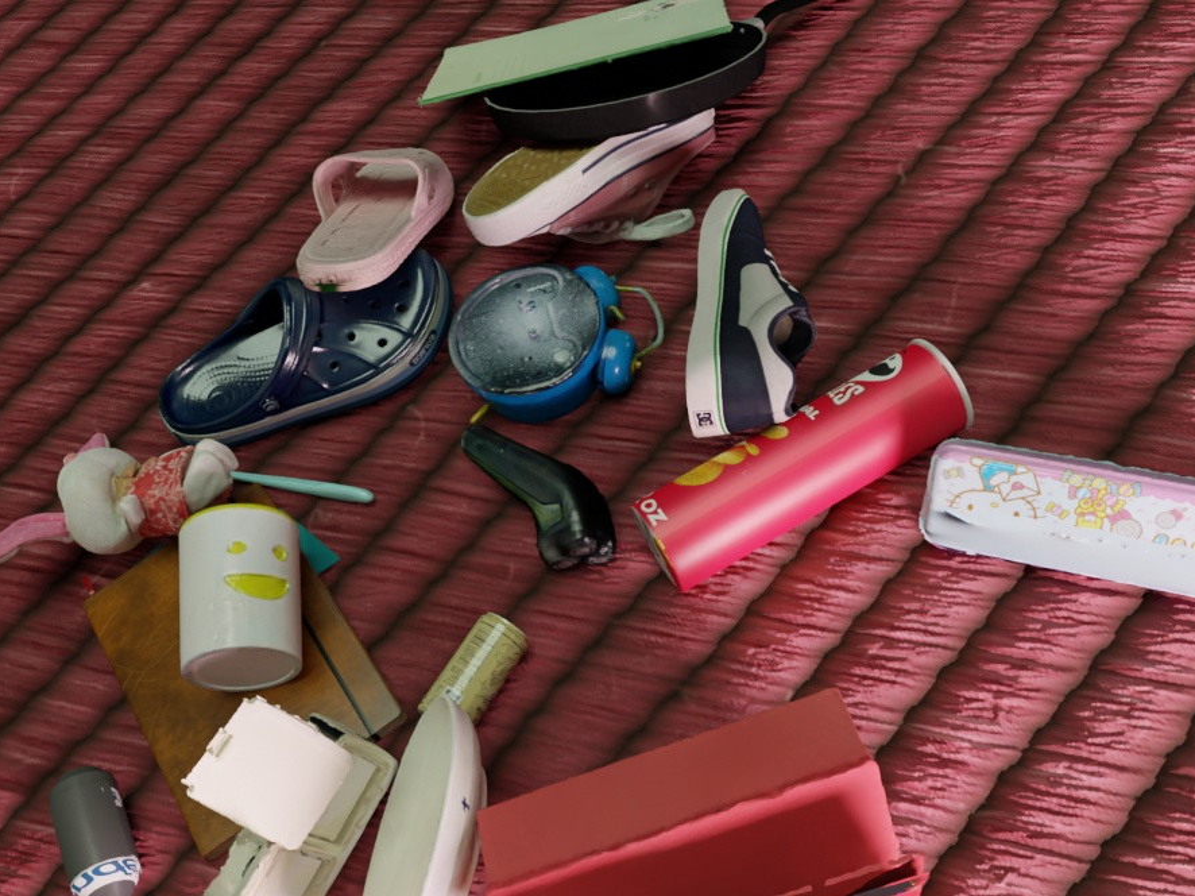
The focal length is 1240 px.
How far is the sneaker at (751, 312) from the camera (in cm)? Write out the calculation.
Edges: (743, 190), (718, 436)
Actual span across the line of sight ≈ 17.3 cm
Span in pixels = √((743 - 718)² + (436 - 190)²) = 247 px
Depth = focal length × actual span / span in pixels = 1240 × 17.3 / 247 = 86.9 cm
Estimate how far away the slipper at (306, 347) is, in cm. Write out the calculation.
Edges: (159, 396), (452, 303)
Actual span across the line of sight ≈ 23.9 cm
Span in pixels = √((452 - 159)² + (396 - 303)²) = 307 px
Depth = focal length × actual span / span in pixels = 1240 × 23.9 / 307 = 96.5 cm
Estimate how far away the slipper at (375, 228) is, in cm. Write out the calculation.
Edges: (312, 193), (453, 193)
Actual span across the line of sight ≈ 11.1 cm
Span in pixels = 453 - 312 = 141 px
Depth = focal length × actual span / span in pixels = 1240 × 11.1 / 141 = 97.6 cm
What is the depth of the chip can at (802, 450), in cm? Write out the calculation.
Edges: (652, 553), (959, 375)
Actual span across the line of sight ≈ 23.5 cm
Span in pixels = √((959 - 652)² + (553 - 375)²) = 355 px
Depth = focal length × actual span / span in pixels = 1240 × 23.5 / 355 = 82.1 cm
